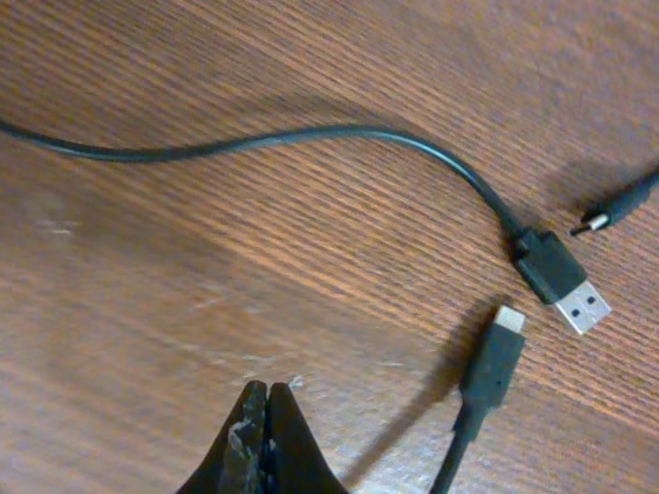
Prompt: Find the distance between the USB plug at (552, 272) and the camera. A rough figure will do.
Response: 5 inches

